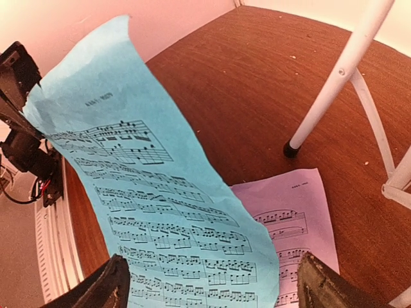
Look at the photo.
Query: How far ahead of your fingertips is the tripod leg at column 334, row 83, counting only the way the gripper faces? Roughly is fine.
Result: 8 cm
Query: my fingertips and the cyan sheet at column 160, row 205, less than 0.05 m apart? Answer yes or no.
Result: No
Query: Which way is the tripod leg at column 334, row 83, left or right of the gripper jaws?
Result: Right
